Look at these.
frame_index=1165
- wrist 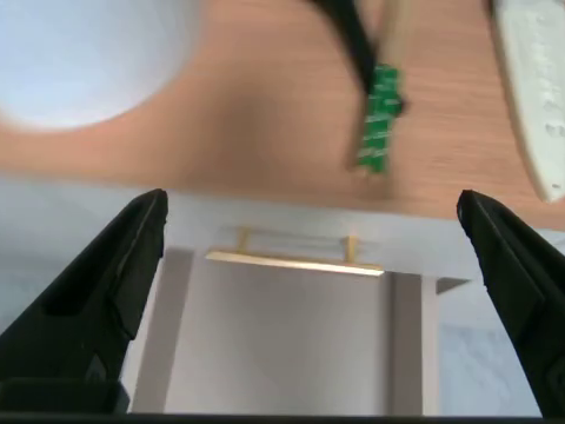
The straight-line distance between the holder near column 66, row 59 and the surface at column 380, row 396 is 576 mm.
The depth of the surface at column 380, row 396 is 570 mm.
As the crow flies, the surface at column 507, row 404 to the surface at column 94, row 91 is 1064 mm.
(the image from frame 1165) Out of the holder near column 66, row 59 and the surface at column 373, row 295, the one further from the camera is the surface at column 373, row 295.
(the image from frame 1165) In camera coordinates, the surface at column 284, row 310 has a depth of 621 mm.
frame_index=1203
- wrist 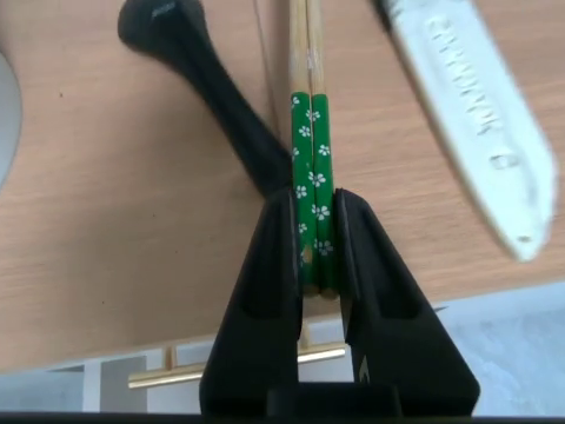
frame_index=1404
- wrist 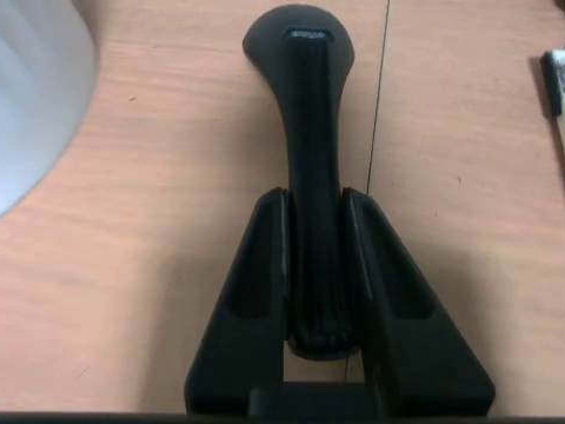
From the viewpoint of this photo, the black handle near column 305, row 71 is 144 mm away.
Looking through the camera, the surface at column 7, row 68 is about 138 mm away.
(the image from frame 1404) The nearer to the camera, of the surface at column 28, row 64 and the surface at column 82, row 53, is the surface at column 28, row 64.
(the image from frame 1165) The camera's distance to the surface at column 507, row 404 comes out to 891 mm.
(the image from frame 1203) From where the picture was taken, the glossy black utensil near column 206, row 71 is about 179 mm away.
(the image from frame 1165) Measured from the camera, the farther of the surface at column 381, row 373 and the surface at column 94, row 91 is the surface at column 381, row 373.
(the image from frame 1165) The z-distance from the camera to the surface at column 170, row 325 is 544 mm.
